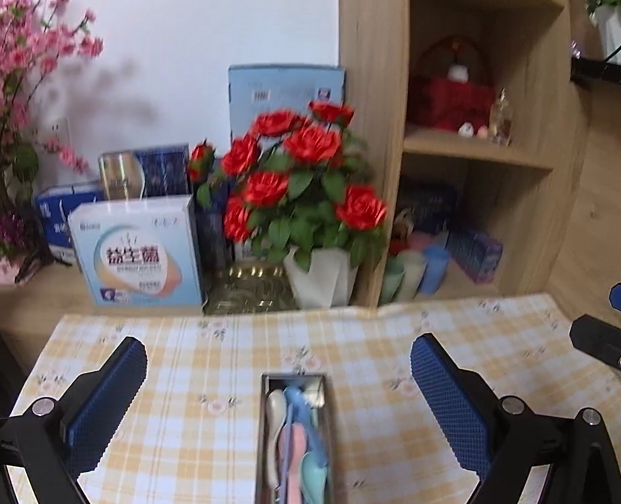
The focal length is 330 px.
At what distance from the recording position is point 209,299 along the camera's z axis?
71.7cm

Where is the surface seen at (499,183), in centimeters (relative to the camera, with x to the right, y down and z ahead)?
(51.8, -18.1, 77.3)

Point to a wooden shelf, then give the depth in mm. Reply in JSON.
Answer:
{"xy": [482, 156], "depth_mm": 533}

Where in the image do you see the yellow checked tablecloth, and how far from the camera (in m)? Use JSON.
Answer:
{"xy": [199, 422], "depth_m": 0.419}

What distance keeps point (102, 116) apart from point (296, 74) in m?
0.536

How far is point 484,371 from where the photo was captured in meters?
0.529

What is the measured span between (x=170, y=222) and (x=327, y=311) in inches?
14.12

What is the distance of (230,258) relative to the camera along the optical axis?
84.8 centimetres

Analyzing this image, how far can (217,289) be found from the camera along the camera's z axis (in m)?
0.755

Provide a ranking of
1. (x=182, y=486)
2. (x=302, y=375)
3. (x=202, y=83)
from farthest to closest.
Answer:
1. (x=202, y=83)
2. (x=302, y=375)
3. (x=182, y=486)

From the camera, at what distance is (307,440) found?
389mm

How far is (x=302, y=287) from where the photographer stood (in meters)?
0.647

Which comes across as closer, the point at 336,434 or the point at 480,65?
the point at 336,434

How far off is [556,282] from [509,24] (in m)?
0.683

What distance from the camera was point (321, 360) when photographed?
1.820 ft

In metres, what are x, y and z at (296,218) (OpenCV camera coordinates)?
(-0.020, -0.048, 0.471)

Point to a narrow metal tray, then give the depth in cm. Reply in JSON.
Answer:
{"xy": [260, 502], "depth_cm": 29.4}

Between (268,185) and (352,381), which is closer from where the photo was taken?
(268,185)

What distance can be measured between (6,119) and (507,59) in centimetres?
130.7

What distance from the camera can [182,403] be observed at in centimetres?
44.5
